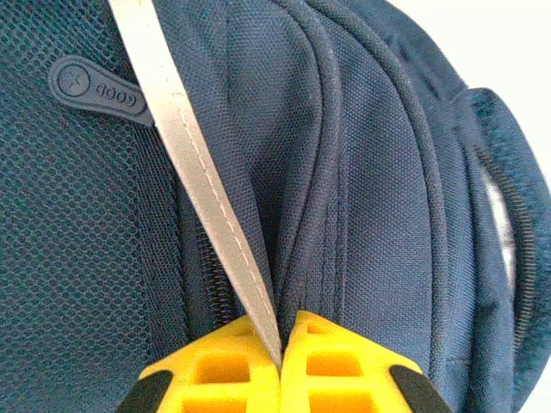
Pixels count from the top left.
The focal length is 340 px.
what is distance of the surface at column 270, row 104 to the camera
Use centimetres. I'd say 10.6 centimetres.
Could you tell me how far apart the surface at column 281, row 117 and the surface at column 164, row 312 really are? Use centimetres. About 7.0 centimetres, straight-line.
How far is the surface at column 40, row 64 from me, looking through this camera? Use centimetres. About 9.5 centimetres.
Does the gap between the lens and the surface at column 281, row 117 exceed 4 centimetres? yes
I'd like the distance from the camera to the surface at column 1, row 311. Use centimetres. Depth: 9.7 centimetres.
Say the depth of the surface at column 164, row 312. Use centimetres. That's 10.2 centimetres.
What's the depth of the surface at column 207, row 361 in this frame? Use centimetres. I'd say 6.9 centimetres.
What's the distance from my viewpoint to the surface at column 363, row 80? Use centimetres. 11.3 centimetres.
